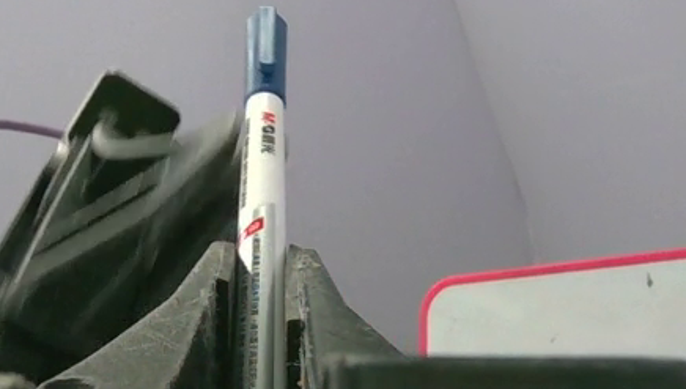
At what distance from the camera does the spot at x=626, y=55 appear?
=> 74.0 centimeters.
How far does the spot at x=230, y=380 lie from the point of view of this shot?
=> 11.1 centimeters.
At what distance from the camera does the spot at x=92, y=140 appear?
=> 25.7 centimeters.
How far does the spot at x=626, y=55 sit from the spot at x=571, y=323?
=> 44.2 centimeters.
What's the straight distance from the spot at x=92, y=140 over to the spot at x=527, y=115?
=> 73.1 centimeters.
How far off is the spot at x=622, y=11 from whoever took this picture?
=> 72.6 centimeters.
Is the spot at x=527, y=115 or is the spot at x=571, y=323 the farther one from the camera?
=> The spot at x=527, y=115.
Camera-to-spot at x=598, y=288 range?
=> 39.4 centimeters.
